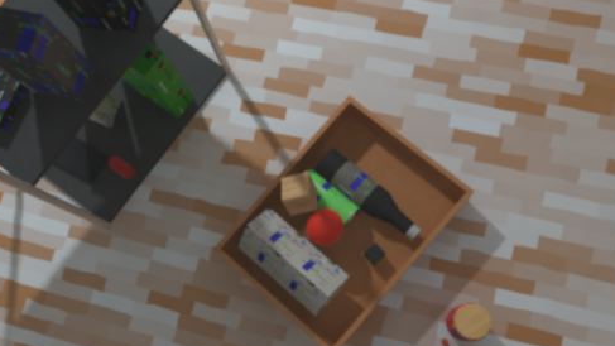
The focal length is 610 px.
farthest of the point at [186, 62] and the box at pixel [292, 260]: the point at [186, 62]
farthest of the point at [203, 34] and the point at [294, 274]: the point at [203, 34]
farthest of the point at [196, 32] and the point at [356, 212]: the point at [196, 32]
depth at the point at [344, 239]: 121 cm
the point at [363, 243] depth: 121 cm
